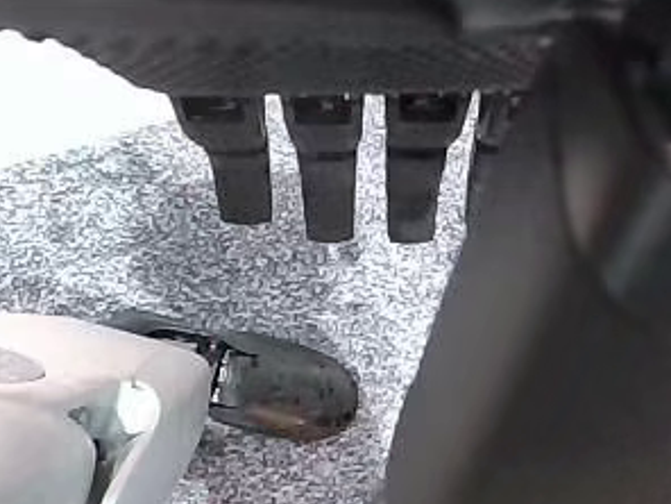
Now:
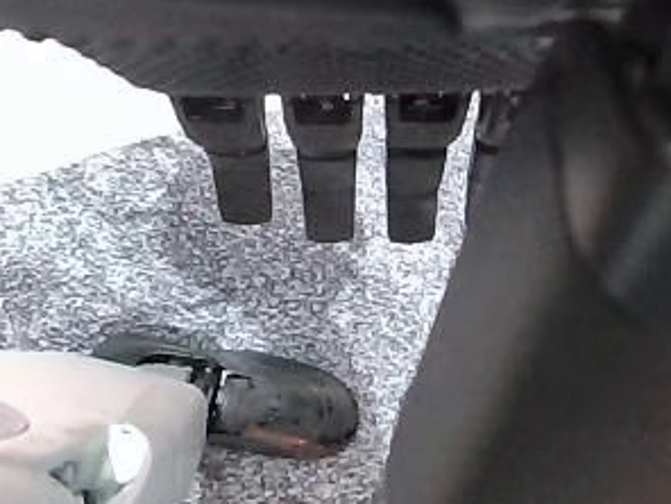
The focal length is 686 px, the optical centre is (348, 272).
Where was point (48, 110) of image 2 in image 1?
[59, 94]
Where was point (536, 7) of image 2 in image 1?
on the gripper
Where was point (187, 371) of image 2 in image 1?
[191, 346]
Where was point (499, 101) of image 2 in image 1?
on the gripper
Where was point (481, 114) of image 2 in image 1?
on the gripper
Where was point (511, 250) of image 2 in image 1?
on the gripper
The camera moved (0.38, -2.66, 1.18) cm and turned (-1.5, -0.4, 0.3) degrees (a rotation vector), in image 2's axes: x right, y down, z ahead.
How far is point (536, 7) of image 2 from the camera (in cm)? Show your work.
Same point in image 1: it moves with the camera, so can't triangulate
Estimated depth ≈ 5.6 cm
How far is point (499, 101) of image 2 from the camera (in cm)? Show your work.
Same point in image 1: it moves with the camera, so can't triangulate
Estimated depth ≈ 12.2 cm
